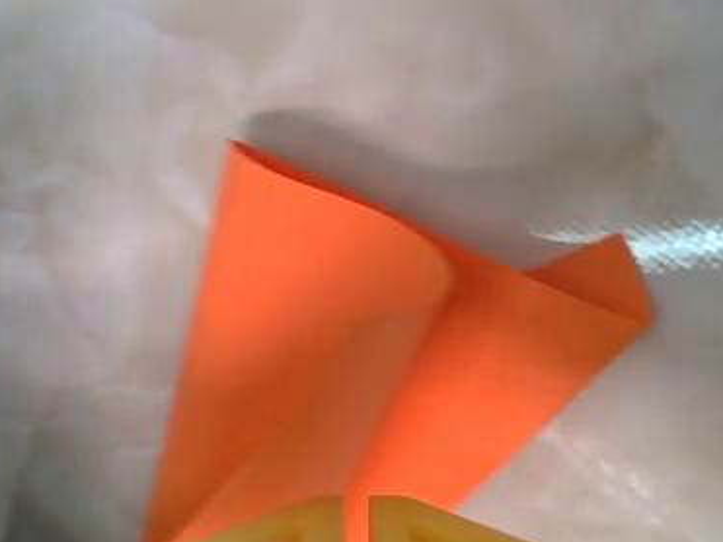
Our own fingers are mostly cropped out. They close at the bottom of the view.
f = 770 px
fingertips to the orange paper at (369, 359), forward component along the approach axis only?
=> 3.9 centimetres
